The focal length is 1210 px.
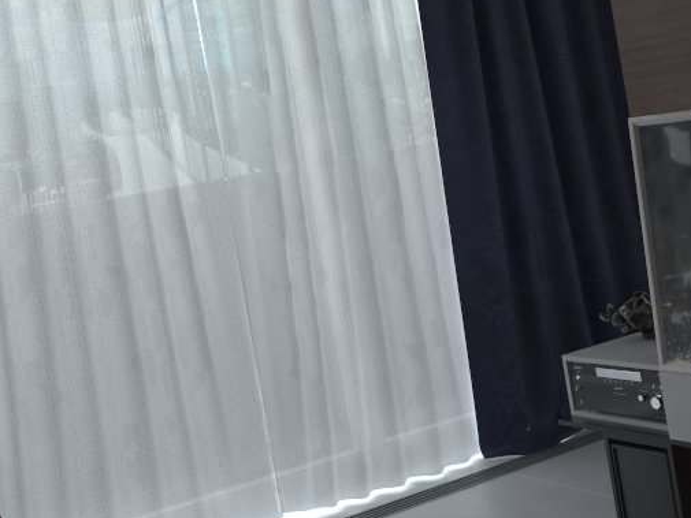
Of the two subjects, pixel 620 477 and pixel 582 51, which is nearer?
pixel 620 477

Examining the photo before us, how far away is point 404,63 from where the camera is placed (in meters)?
4.54

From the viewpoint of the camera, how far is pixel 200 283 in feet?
13.3

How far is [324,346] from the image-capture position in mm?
4344

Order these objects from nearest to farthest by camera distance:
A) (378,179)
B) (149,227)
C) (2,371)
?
1. (2,371)
2. (149,227)
3. (378,179)

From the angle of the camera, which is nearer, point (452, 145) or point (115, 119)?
point (115, 119)

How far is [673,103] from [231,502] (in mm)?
1914

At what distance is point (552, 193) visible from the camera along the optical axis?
4.81m

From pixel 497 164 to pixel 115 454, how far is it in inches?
73.7

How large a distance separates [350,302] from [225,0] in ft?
3.78

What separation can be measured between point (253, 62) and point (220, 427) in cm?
123

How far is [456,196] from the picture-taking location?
4.61 m

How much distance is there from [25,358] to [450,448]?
169cm

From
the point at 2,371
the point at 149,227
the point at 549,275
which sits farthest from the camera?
the point at 549,275

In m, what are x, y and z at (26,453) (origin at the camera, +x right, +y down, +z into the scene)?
(-0.99, 0.60, 3.73)

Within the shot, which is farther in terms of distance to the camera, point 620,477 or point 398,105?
point 398,105

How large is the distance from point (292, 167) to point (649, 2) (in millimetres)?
1403

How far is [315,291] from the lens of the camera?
14.1 ft

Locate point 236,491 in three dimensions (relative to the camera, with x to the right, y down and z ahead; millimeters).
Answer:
(-367, 768, 4088)

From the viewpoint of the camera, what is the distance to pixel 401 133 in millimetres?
4502

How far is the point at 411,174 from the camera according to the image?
178 inches

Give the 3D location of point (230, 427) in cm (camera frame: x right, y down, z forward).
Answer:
(-39, 56, 409)

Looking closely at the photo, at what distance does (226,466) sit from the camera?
406 cm
